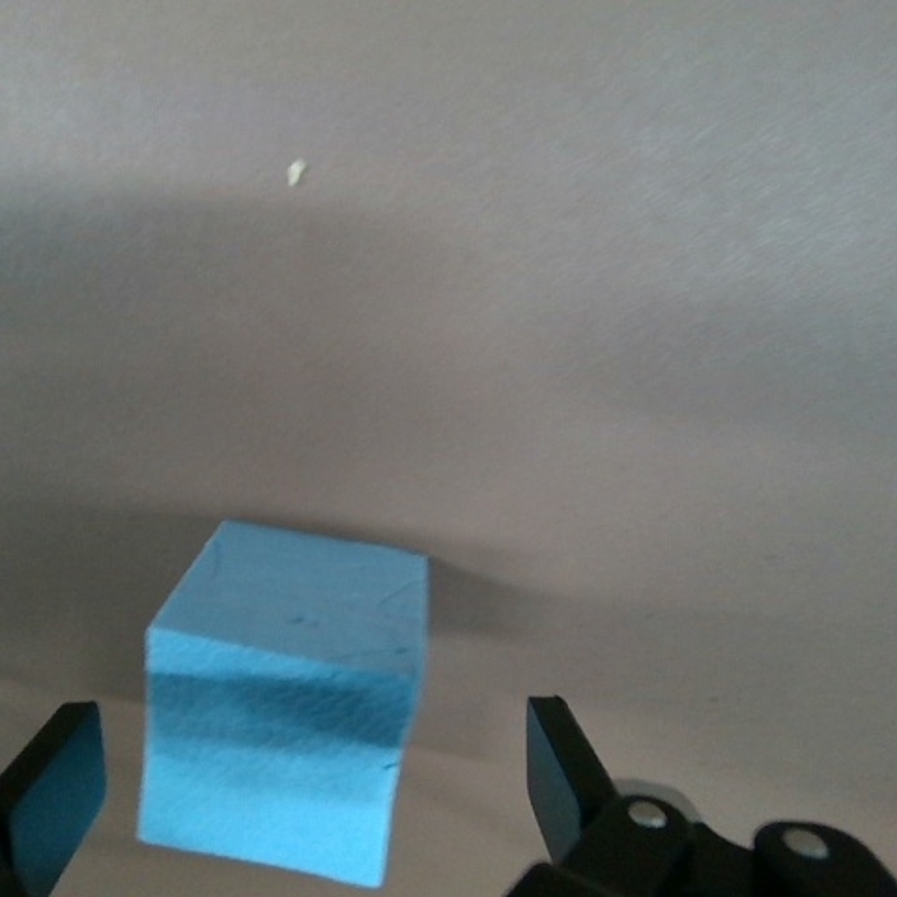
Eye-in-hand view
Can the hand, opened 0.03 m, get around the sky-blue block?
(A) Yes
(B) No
(B)
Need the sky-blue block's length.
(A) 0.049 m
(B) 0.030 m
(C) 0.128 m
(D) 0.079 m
(D)
